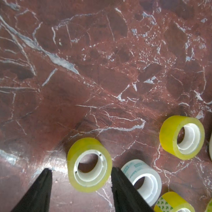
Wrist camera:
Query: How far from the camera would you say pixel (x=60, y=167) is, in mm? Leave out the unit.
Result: 122
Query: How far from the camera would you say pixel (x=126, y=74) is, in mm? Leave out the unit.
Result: 143
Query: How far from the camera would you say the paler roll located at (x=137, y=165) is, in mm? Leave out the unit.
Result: 152
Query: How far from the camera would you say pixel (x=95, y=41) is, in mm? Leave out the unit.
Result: 125
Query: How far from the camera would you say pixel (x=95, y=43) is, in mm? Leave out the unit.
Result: 125
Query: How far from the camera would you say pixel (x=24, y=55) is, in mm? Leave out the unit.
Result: 98
